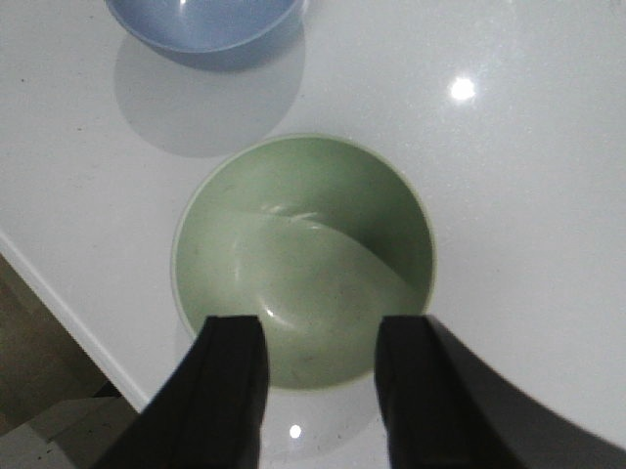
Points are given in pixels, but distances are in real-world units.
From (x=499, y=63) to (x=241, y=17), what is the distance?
0.187 meters

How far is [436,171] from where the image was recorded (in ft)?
1.046

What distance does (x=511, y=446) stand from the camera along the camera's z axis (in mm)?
69

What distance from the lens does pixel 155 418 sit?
0.261 ft

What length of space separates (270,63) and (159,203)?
0.419 feet

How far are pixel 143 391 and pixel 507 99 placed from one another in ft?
0.992

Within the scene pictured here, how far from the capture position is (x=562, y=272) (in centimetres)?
29.6

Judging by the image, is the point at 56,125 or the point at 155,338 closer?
the point at 155,338

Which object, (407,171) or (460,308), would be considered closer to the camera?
(460,308)

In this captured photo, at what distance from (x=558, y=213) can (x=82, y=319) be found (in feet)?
1.015

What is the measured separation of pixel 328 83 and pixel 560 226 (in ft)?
0.590

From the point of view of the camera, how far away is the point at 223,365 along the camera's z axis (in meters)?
0.092

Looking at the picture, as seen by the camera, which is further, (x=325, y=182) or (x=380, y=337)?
(x=325, y=182)

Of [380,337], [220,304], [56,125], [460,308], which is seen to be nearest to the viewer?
[380,337]

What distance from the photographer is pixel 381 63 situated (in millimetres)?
343

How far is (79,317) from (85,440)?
50.9cm

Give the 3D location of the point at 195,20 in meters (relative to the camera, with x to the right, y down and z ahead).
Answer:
(-0.085, -0.151, 0.360)

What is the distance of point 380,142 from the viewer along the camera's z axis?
327mm

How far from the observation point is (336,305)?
0.934 feet

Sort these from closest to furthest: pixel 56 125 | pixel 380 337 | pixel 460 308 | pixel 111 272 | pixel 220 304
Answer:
1. pixel 380 337
2. pixel 220 304
3. pixel 460 308
4. pixel 111 272
5. pixel 56 125

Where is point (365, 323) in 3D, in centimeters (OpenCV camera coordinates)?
(3.1, 5.6, 27.0)

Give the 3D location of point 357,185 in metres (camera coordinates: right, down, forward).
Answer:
(0.026, -0.021, 0.262)

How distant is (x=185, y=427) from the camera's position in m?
0.077
